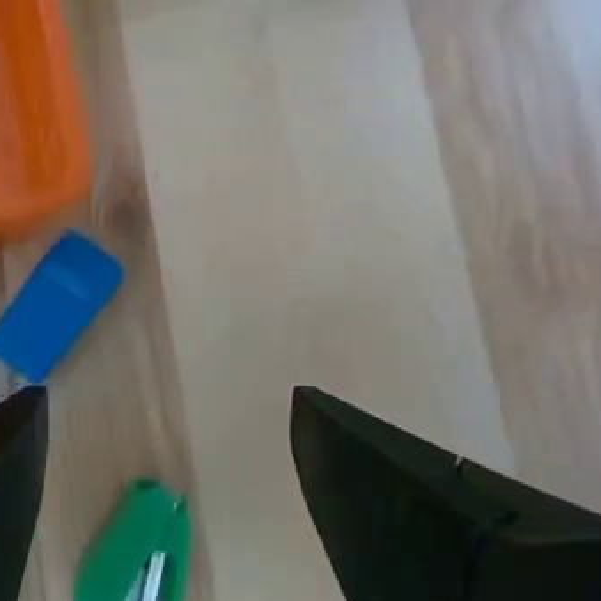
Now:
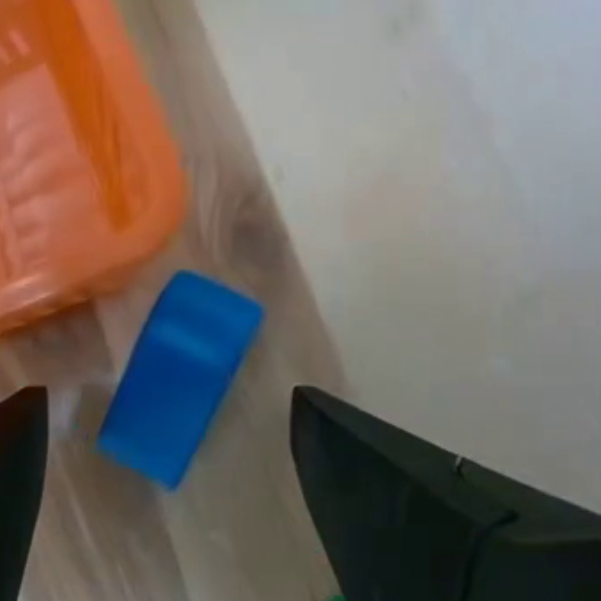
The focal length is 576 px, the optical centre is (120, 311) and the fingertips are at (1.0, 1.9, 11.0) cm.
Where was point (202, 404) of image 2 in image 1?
[71, 329]
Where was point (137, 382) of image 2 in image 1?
[25, 306]
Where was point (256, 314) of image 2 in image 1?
[120, 273]
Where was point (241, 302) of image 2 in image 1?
[112, 262]
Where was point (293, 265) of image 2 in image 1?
[152, 243]
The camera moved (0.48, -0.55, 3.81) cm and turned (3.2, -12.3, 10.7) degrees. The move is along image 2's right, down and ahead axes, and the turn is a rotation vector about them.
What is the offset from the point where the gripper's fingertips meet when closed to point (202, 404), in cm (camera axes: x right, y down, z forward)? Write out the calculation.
In image 1: (71, 329)
Lens distortion: small
Corrected for the turn = (71, 329) rotated by (-3.2, 12.3, -10.7) degrees = (202, 359)
Parallax in y = 359 − 404 = -45 px
Pixels from centre = 359 − 311 = 48 px
Depth = (focal length × move down − pixels from centre × move ahead) / parallax = (576 × (-0.55) − 48 × 3.81) / (-45) = (-316.8 − 182.88) / (-45) = -499.68 / (-45) = 11.1 cm
Right of the camera = (x − centre x) × depth / focal length = (202 − 120) × 11.1 / 576 = 1.6 cm
Down from the camera = (y − centre y) × depth / focal length = (404 − 311) × 11.1 / 576 = 1.8 cm
From the fingertips = (right, down, depth) − fingertips = (1.6, 1.8, 11.1) − (1.0, 1.9, 11.0) = (0.6, -0.1, 0.1) cm
Would the fingertips close on that exact spot? yes
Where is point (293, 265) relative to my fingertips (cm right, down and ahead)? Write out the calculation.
In image 1: (152, 243)
Lens distortion: small
Corrected for the turn = (152, 243) rotated by (-3.2, 12.3, -10.7) degrees = (267, 257)
Parallax in x = 267 − 293 = -26 px
Pixels from centre = 267 − 120 = 147 px
Depth = (focal length × move right − pixels from centre × move ahead) / parallax = (576 × 0.48 − 147 × 3.81) / (-26) = (276.48 − 560.07) / (-26) = -283.59 / (-26) = 10.9 cm
Right of the camera = (x − centre x) × depth / focal length = (293 − 120) × 10.9 / 576 = 3.3 cm
Down from the camera = (y − centre y) × depth / focal length = (265 − 311) × 10.9 / 576 = -0.9 cm
From the fingertips = (right, down, depth) − fingertips = (3.3, -0.9, 10.9) − (1.0, 1.9, 11.0) = (2.3, -2.8, -0.1) cm
Would the fingertips close on that exact spot? no
